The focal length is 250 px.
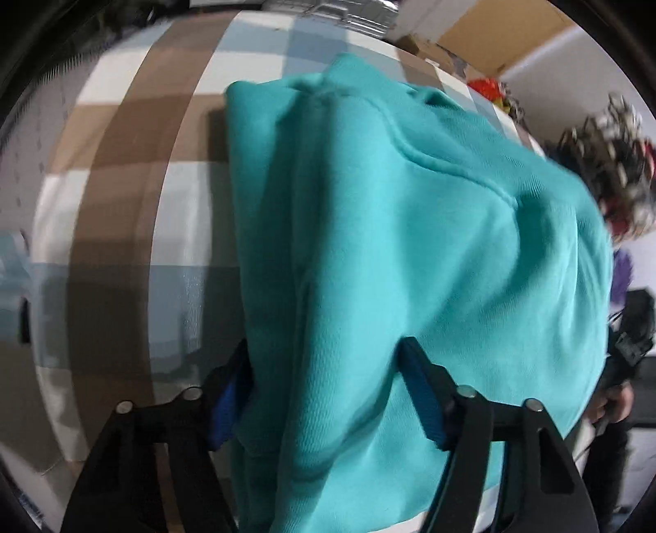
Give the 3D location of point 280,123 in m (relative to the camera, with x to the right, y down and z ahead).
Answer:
(-0.021, -0.072, 0.098)

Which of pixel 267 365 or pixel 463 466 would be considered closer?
pixel 463 466

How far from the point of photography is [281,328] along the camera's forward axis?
0.092 m

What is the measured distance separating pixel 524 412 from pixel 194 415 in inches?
4.39

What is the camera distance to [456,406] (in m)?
0.069

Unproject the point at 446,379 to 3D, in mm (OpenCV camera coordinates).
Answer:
(44, 36, 81)

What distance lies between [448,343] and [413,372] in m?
0.032

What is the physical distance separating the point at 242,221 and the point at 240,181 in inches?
0.70

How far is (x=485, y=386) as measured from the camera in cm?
11.3

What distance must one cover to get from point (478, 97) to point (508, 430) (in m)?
0.296

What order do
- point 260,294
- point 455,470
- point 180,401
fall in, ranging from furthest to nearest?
point 260,294
point 180,401
point 455,470

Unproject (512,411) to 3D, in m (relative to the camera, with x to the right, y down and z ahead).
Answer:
(0.067, 0.047, 0.064)

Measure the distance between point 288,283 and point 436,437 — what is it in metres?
0.077

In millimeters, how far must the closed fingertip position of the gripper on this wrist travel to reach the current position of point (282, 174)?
88

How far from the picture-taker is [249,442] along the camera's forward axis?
0.086m

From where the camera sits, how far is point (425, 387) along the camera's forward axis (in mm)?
82

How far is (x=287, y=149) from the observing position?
0.097 m

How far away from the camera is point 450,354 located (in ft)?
0.367

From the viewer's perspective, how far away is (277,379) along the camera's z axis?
9.0 cm

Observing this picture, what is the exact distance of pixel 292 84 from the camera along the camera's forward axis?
0.105 meters

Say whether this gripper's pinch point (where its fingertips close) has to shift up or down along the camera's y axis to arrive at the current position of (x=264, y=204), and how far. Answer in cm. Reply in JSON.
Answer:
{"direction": "up", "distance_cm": 6.5}

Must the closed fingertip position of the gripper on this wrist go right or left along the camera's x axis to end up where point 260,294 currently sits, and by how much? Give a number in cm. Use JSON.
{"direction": "left", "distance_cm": 2.5}

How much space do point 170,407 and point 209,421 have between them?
0.015 metres

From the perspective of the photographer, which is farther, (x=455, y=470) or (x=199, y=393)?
(x=199, y=393)

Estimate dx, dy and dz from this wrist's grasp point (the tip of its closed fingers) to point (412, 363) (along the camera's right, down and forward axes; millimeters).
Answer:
(35, -1, -36)

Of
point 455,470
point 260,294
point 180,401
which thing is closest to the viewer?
point 455,470
